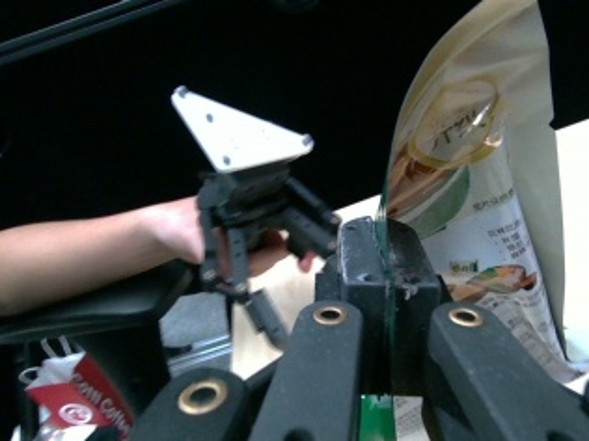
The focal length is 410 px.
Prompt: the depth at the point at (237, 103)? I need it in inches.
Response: Depth: 41.4 inches.

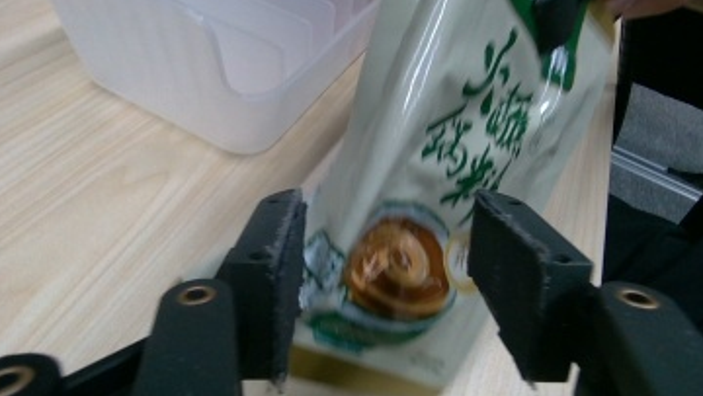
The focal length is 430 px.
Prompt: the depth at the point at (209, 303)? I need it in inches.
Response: Depth: 2.7 inches.

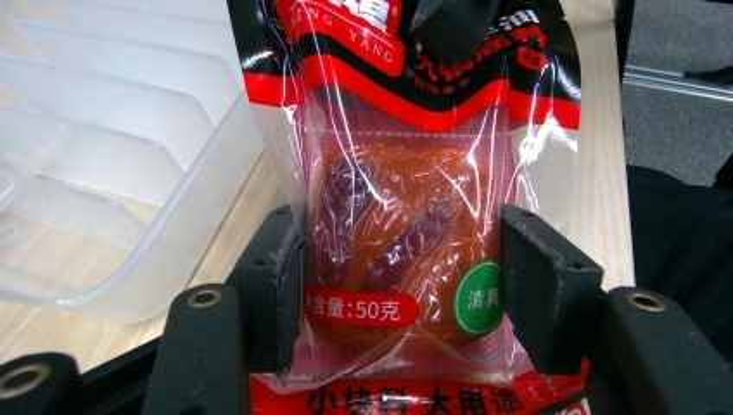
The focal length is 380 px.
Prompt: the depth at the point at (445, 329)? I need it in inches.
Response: Depth: 3.4 inches.

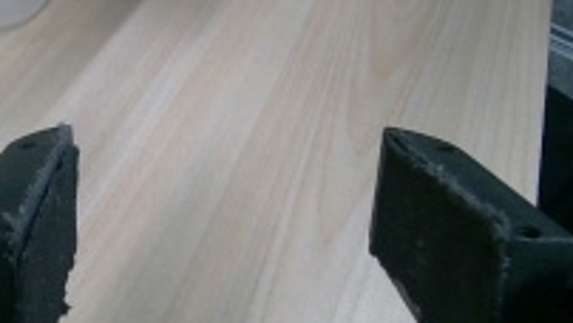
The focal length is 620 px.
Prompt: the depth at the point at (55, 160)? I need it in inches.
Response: Depth: 3.4 inches.

